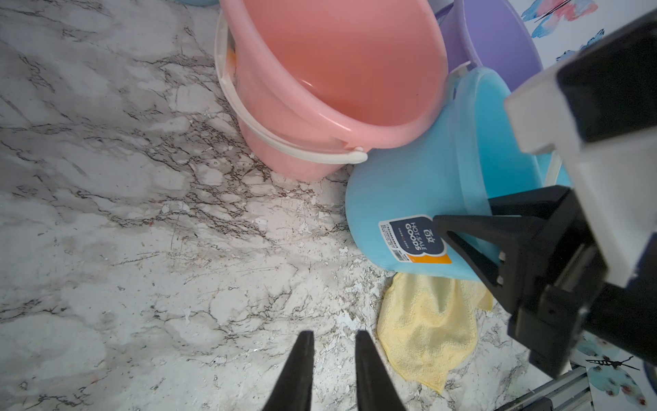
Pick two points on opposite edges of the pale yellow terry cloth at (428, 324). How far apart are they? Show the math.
Real size: about 14.5 cm
Endpoints: (382, 304), (475, 345)
Size in the image = sqrt((475 - 382)^2 + (345 - 304)^2) = 102 px
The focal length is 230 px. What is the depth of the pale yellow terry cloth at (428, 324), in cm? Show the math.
Distance from the camera = focal length * real size / size in the image = 230 * 14.5 / 102 = 32.7 cm
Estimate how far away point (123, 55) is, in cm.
27.2
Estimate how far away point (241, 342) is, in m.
0.27
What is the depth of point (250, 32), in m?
0.14
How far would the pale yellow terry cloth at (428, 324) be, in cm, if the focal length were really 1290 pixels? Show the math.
Distance from the camera = focal length * real size / size in the image = 1290 * 14.5 / 102 = 183.4 cm
